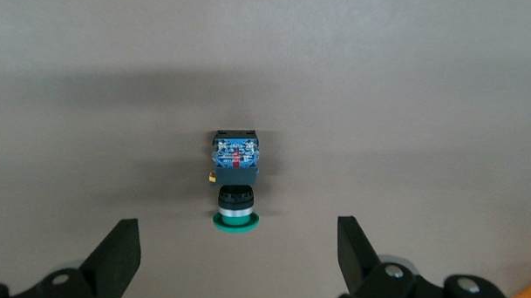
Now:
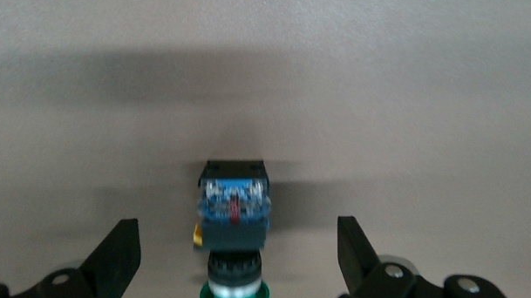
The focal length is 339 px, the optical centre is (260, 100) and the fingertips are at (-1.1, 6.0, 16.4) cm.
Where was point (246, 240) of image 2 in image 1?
[243, 179]
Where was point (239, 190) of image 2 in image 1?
[239, 145]
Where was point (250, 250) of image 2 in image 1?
[246, 185]
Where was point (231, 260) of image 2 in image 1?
[234, 192]
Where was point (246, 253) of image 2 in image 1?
[243, 187]
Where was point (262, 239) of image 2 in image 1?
[254, 178]
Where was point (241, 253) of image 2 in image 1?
[240, 187]
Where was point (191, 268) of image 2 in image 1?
[204, 206]
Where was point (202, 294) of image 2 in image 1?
[215, 219]
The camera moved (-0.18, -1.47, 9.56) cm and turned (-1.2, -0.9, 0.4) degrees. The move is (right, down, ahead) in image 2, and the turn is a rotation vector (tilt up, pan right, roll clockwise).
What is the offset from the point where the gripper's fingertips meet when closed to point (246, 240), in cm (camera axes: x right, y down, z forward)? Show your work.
Match in image 1: (243, 179)
Lens distortion: small
Corrected for the turn = (243, 179) rotated by (1.2, 0.9, -0.4) degrees = (249, 172)
Disparity in y = 172 − 240 = -68 px
Pixels from centre = 172 − 100 = 72 px
Depth = (focal length × move down − pixels from centre × move ahead) / disparity = (339 × (-1.47) − 72 × 9.56) / (-68) = (-498.33 − 688.32) / (-68) = -1186.65 / (-68) = 17.5 cm
Right of the camera = (x − centre x) × depth / focal length = (246 − 260) × 17.5 / 339 = -0.7 cm
Down from the camera = (y − centre y) × depth / focal length = (240 − 100) × 17.5 / 339 = 7.2 cm
Offset = (right, down, depth) − fingertips = (-0.7, 7.2, 17.5) − (-1.1, 6.0, 16.4) = (0.4, 1.2, 1.1) cm
Between the fingers? maybe
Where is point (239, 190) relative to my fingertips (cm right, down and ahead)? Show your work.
Match in image 1: (239, 145)
Lens distortion: small
Corrected for the turn = (239, 145) rotated by (1.2, 0.9, -0.4) degrees = (245, 138)
Disparity in y = 138 − 190 = -52 px
Pixels from centre = 138 − 100 = 38 px
Depth = (focal length × move down − pixels from centre × move ahead) / disparity = (339 × (-1.47) − 38 × 9.56) / (-52) = (-498.33 − 363.28) / (-52) = -861.61 / (-52) = 16.6 cm
Right of the camera = (x − centre x) × depth / focal length = (239 − 260) × 16.6 / 339 = -1.0 cm
Down from the camera = (y − centre y) × depth / focal length = (190 − 100) × 16.6 / 339 = 4.4 cm
Offset = (right, down, depth) − fingertips = (-1.0, 4.4, 16.6) − (-1.1, 6.0, 16.4) = (0.1, -1.6, 0.2) cm
Between the fingers? maybe
